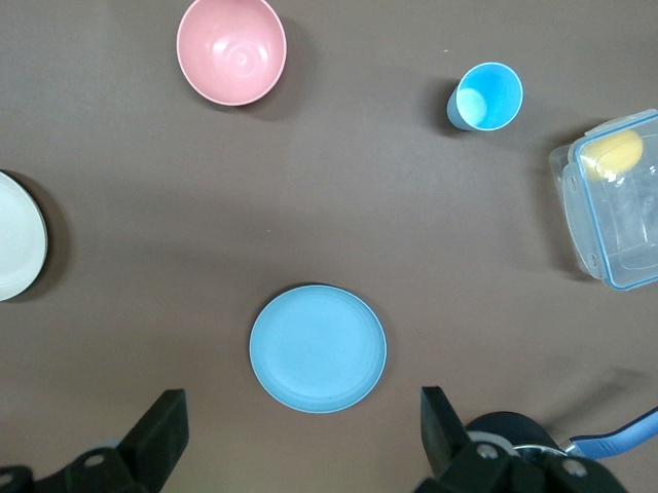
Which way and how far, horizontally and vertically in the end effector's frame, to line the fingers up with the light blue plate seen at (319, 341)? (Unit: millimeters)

Shift 4 millimeters left and 131 millimeters down.

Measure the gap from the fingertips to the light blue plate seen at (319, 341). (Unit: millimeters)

Looks like 445 millimeters.

